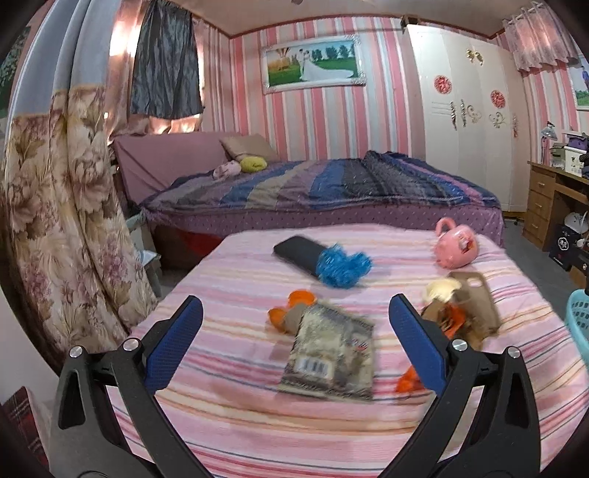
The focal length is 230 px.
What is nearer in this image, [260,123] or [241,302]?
[241,302]

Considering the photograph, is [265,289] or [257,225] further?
[257,225]

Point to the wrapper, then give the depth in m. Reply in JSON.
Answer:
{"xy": [331, 355], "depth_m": 0.211}

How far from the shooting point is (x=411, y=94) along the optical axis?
2.144 meters

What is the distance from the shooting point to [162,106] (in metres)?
1.422

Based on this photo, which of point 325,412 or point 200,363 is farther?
point 200,363

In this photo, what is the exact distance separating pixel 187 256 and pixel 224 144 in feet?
5.324

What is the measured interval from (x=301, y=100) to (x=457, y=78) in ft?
6.399

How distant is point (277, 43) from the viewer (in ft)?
7.505

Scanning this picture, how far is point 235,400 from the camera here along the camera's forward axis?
188 millimetres

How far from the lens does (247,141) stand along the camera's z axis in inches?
103.45

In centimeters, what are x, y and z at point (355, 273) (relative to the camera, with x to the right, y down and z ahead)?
(9.9, 6.3, 35.6)

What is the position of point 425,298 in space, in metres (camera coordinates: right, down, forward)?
(0.202, 0.100, 0.299)

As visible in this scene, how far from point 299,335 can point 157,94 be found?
6.554 ft

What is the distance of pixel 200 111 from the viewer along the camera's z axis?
1896 millimetres

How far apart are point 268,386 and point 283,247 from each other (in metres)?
0.313

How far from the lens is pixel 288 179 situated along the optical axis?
130.7 centimetres

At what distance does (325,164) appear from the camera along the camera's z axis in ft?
6.330
